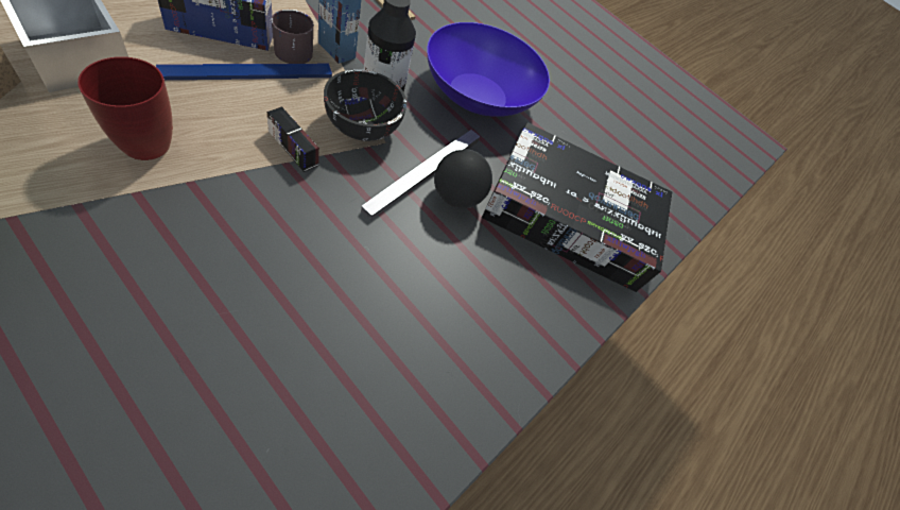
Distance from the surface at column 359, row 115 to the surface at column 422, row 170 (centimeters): 11.5
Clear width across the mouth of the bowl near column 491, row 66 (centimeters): 16.8
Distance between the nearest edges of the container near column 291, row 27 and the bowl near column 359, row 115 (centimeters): 7.9
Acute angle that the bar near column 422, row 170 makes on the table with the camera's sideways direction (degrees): 50
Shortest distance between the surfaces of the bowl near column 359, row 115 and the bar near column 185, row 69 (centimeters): 5.1
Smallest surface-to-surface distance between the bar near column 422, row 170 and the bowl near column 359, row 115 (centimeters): 5.0
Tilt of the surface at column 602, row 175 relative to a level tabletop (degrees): 0
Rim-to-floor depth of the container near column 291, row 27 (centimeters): 4.2
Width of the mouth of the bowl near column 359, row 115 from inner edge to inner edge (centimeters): 8.9
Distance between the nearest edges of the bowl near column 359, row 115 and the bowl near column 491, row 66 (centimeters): 5.4
